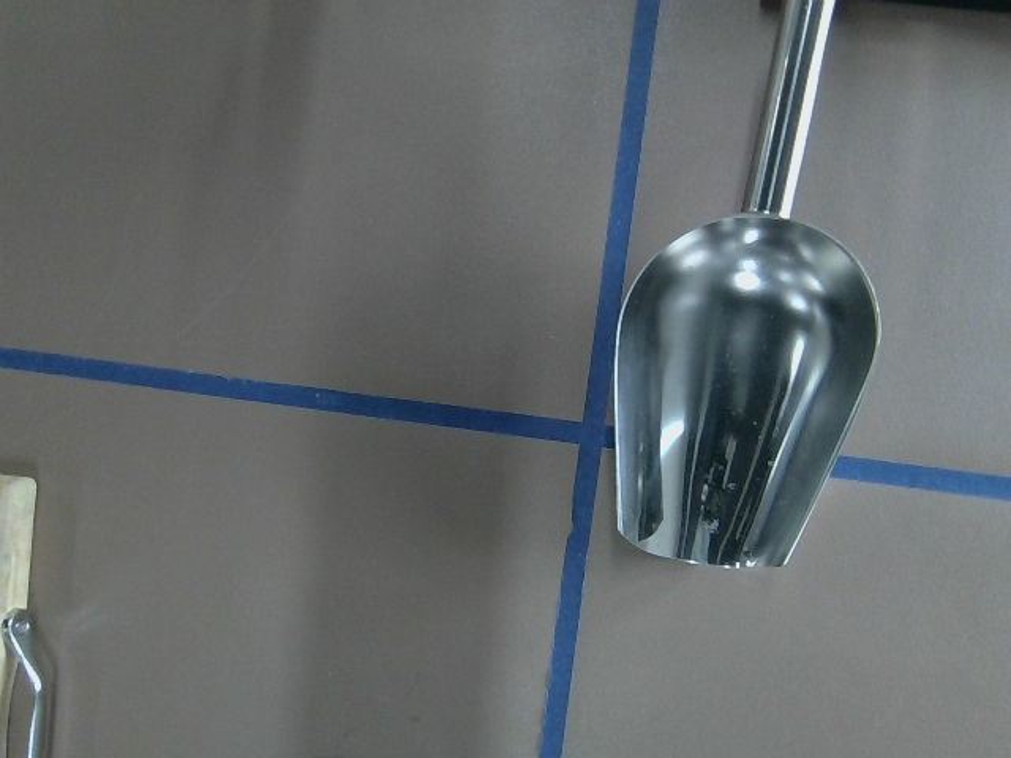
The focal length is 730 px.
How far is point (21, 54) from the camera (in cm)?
35.2
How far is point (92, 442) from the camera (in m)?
0.348
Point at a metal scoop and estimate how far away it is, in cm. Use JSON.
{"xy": [743, 411], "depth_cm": 29.2}
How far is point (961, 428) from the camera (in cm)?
31.1
